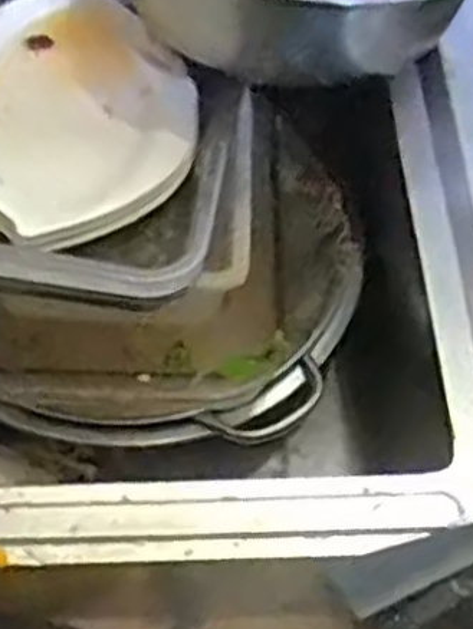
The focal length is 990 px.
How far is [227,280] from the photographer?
2.481 feet

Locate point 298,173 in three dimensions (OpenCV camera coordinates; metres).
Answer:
(0.049, -0.112, 0.807)

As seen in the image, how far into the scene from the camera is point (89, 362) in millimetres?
766

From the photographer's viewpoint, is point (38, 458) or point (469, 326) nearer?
point (469, 326)

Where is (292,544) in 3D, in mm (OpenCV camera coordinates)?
(33, 135, 570)

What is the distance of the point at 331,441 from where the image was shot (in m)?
0.853

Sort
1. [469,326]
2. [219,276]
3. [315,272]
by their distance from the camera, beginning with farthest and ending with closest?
[315,272] > [219,276] > [469,326]

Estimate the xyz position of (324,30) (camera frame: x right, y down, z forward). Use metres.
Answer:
(0.063, -0.204, 0.746)

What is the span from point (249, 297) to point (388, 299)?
0.149m

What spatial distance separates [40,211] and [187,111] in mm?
173

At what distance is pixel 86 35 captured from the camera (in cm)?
82.4

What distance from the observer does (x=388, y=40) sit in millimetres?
746

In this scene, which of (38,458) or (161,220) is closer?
(161,220)

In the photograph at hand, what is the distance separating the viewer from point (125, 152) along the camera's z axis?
0.722 m

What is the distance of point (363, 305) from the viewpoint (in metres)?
0.856

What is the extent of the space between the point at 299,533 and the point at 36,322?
0.290 m

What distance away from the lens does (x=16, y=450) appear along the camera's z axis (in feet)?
2.669

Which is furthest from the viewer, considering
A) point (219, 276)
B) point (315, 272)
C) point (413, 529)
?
point (315, 272)

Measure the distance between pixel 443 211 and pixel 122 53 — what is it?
29.3cm

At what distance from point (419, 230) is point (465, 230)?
1.26 inches

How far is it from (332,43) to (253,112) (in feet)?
0.252

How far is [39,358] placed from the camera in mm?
763
